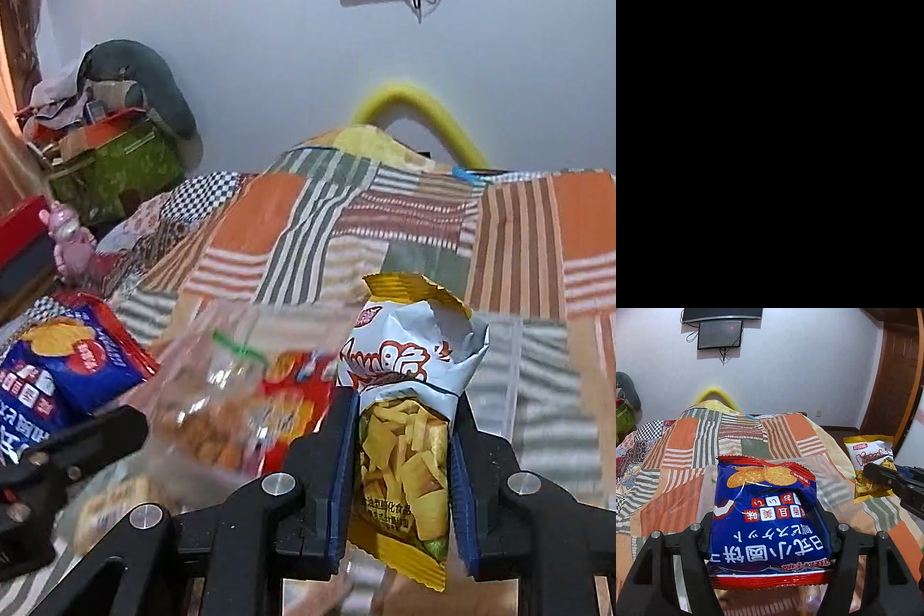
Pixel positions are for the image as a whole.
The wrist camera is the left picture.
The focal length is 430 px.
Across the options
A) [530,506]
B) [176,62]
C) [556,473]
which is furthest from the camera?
[176,62]

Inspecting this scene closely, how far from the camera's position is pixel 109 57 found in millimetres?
1443

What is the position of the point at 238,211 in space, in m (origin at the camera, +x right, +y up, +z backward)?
(-0.121, 0.160, -0.722)

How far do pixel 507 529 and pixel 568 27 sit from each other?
149.4 cm

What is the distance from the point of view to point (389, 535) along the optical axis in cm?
9.4

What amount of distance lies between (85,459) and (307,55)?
5.092 ft

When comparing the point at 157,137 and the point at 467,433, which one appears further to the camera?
the point at 157,137

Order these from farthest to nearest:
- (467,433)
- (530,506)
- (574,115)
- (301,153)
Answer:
(574,115), (301,153), (467,433), (530,506)

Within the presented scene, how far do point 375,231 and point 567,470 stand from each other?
418mm

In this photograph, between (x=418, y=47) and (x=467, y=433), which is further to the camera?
(x=418, y=47)

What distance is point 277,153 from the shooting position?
1663 mm

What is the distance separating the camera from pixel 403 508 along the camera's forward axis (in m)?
0.09

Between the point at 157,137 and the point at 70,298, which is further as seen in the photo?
the point at 157,137

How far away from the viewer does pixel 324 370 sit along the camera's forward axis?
11.31 inches

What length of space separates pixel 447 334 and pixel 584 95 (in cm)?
148.0

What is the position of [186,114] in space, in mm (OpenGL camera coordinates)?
(-515, 762, -1588)

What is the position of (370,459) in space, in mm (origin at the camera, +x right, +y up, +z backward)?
(15, -38, -102)

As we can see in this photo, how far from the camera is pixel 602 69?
1007mm

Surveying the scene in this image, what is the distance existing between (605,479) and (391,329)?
200mm

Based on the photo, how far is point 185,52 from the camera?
4.879 feet

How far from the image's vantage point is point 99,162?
4.632ft

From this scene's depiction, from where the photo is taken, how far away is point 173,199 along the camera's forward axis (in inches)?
44.27

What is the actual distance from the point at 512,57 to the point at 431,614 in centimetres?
146.7
